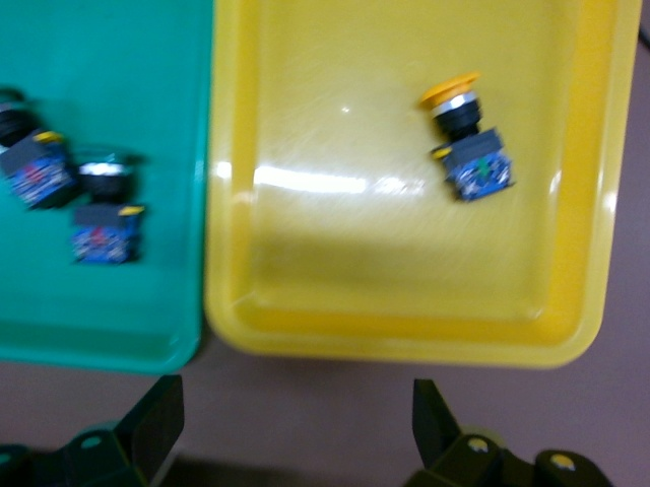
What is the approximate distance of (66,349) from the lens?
0.27 meters

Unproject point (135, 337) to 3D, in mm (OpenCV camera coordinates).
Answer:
(-141, 68, 287)

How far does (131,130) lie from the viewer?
0.914 ft

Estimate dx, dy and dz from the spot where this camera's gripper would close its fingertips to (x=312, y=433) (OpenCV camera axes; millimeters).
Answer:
(-1, 84, 134)

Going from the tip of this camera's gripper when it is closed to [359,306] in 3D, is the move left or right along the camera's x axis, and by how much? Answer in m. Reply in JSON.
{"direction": "right", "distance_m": 0.034}

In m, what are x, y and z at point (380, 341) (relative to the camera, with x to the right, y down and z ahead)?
(0.036, 0.065, 0.267)

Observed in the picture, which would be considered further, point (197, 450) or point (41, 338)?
point (197, 450)

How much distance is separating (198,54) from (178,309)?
18.3 centimetres

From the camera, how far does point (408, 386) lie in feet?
0.97

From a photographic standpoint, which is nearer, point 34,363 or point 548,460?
point 548,460

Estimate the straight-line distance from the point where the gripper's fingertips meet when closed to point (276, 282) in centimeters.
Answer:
13.1

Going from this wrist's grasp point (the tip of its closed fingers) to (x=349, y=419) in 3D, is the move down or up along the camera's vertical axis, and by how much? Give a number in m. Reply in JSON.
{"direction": "down", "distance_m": 0.073}

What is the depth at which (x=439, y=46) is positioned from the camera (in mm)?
274

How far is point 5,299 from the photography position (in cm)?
28.9

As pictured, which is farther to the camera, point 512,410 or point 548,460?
point 512,410

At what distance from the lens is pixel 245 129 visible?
0.880 feet

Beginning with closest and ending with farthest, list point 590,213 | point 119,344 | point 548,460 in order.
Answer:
point 548,460 → point 590,213 → point 119,344

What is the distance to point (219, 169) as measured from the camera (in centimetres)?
25.4

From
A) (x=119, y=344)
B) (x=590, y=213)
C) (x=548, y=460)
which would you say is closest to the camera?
(x=548, y=460)

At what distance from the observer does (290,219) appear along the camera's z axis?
284mm

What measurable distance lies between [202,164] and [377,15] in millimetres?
159

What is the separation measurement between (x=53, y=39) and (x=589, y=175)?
380 mm

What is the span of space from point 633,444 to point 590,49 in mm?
292

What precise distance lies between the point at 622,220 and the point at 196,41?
0.33m

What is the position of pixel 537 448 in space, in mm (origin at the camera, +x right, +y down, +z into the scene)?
(161, 157, 299)

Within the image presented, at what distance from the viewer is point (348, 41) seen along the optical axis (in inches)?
10.75

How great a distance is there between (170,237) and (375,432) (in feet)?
0.69
